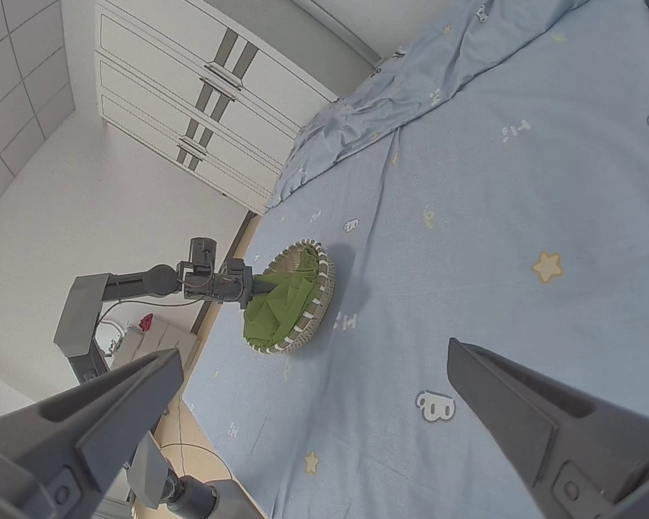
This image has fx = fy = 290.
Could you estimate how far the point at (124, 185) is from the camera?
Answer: The point at (124, 185) sits about 2.928 meters away.
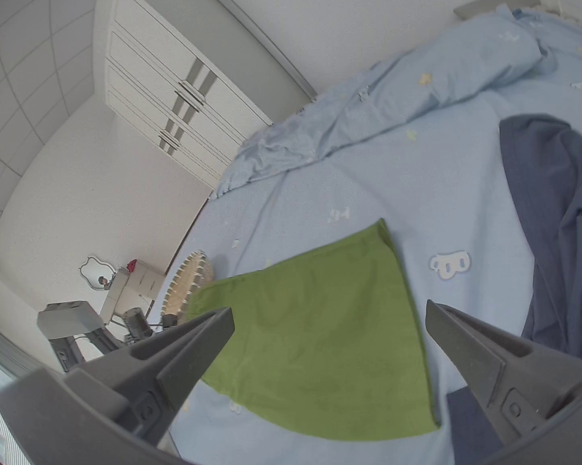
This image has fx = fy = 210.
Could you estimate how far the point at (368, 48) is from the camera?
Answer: The point at (368, 48) sits about 0.950 meters away.
